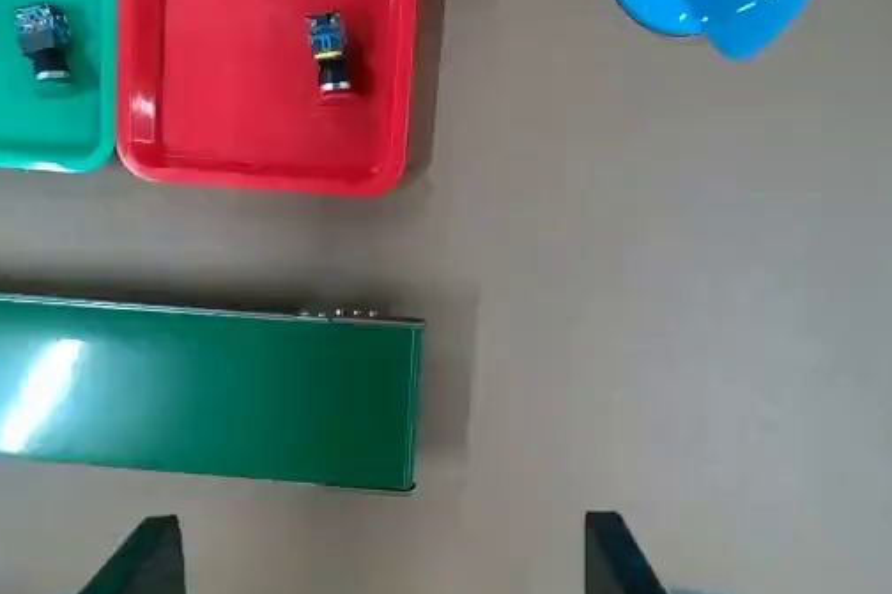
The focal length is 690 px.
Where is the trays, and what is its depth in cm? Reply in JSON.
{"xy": [390, 62], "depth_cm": 62.6}
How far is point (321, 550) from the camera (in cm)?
70.3
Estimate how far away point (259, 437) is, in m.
0.611
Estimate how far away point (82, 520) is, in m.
0.707
